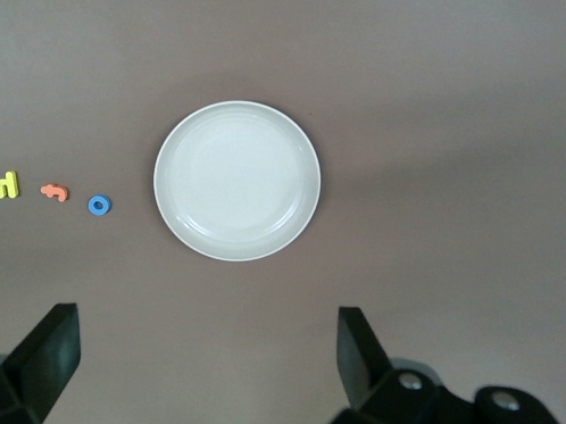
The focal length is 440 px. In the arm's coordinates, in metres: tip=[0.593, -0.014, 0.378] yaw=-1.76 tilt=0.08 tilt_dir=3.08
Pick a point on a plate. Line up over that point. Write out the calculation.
Plate: pixel (236, 166)
Spot straight below the gripper: (226, 145)
Offset right in the image ≈ 0.012 m
Offset up in the image ≈ -0.026 m
Image right, in the arm's axes = (cos(yaw), sin(yaw)) = (cos(-1.76), sin(-1.76)) = (-0.188, -0.982)
Image up, in the arm's axes = (-sin(yaw), cos(yaw)) = (0.982, -0.188)
Move = offset right * image right + offset up * image up = 0.012 * (-0.188, -0.982) + (-0.026) * (0.982, -0.188) = (-0.028, -0.007) m
Target = tip + move = (0.593, -0.014) + (-0.028, -0.007) = (0.565, -0.021) m
Distance to move = sqrt((-0.028)^2 + (-0.007)^2) = 0.029 m
Lined up already (within 0.02 m)? 0.029 >= 0.02, so no
